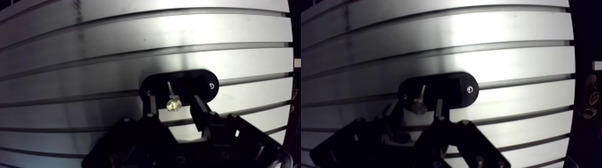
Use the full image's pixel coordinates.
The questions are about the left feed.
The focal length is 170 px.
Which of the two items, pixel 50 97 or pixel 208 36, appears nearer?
pixel 208 36

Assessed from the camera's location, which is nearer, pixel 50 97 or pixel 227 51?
pixel 227 51

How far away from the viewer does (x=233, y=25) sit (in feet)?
0.66

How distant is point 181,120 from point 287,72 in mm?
205

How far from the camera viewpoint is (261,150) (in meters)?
0.09

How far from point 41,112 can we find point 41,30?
13.0 cm

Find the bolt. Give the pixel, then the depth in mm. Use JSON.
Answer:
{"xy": [173, 104], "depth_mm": 177}

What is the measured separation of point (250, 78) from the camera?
222 mm

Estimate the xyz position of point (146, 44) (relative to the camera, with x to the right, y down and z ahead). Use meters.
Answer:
(0.003, -0.052, 0.213)

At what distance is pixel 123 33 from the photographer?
0.693 ft

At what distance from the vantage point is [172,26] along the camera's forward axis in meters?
0.21

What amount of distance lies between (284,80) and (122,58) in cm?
26.2

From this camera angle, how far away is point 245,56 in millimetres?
210

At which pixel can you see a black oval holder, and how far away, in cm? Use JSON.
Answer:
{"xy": [200, 82], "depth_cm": 20.5}

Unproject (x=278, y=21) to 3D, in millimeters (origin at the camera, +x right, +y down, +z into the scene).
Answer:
(209, -100, 194)

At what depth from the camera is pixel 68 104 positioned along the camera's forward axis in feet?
0.77

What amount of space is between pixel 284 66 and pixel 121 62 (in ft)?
0.84

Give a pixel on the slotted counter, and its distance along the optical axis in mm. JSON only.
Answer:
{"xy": [134, 53], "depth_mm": 222}

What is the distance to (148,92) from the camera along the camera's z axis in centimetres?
21.5
